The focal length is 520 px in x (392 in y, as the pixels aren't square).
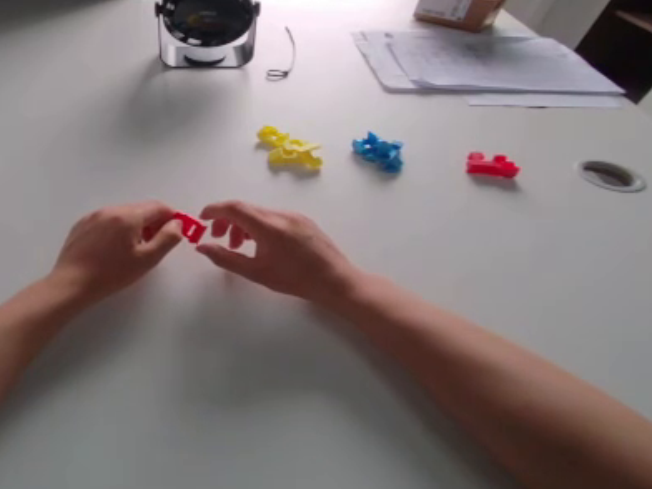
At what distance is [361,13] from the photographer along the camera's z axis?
96.1cm

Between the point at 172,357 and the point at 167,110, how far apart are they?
0.416m

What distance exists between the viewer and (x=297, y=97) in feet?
2.373

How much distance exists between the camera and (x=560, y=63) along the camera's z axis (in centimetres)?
89.6

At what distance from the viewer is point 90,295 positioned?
0.413 metres

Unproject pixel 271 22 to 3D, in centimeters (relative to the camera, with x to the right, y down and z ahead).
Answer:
(-8.1, -54.6, 90.6)

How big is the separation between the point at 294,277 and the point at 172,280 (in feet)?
0.373

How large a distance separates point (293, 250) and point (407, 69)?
1.762 feet

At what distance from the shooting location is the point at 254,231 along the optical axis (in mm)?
447

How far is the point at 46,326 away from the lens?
15.42 inches

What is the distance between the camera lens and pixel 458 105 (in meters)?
0.762

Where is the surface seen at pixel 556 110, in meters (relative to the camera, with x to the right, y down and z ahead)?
(0.315, -0.250, 0.802)

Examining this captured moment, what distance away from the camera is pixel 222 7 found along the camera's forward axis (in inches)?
25.64

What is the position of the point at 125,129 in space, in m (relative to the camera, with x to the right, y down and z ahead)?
(-0.253, -0.186, 0.628)

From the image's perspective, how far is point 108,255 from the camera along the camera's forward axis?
0.415 metres
